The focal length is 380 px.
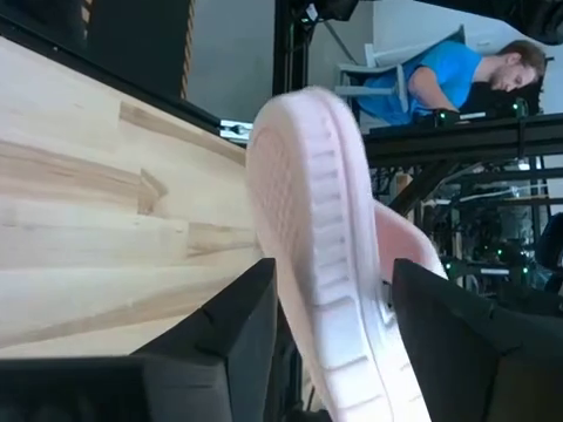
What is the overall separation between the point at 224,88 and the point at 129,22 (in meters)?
0.13

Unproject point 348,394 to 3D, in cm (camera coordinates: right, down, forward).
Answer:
(2.0, 5.5, 11.4)

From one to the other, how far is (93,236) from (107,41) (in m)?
0.15

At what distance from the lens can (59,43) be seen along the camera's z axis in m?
0.27

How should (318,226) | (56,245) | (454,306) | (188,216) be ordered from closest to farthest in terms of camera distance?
1. (454,306)
2. (318,226)
3. (56,245)
4. (188,216)

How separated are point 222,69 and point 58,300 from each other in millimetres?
291

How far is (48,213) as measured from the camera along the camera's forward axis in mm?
263

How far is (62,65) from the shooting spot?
10.82 inches

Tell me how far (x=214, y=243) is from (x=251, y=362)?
34.9 cm

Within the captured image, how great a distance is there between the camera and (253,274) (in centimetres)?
9.2

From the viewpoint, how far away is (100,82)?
300mm

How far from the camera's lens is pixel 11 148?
245mm

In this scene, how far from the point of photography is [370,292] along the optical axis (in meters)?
0.11

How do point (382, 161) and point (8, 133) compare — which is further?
point (382, 161)

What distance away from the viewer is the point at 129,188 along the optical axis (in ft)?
1.05

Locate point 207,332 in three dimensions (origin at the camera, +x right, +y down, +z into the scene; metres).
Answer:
(-0.012, 0.020, 0.065)

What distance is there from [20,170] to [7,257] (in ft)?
0.18

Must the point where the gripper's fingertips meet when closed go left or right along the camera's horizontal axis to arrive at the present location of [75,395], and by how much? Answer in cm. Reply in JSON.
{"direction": "left", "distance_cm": 3.7}

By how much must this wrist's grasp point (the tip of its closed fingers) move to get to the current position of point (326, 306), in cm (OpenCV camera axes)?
(-0.5, 1.0, 0.2)

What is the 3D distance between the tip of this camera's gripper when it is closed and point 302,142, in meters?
0.04

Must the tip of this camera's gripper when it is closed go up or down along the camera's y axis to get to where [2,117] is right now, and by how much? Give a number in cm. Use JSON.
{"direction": "up", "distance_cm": 7.4}

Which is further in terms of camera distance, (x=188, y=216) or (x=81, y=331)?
(x=188, y=216)

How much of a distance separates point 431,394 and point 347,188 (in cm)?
5.6

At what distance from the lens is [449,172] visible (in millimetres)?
416

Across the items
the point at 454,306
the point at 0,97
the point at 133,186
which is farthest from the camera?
the point at 133,186

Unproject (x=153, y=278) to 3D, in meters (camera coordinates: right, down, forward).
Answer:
(-0.110, 0.058, 0.339)
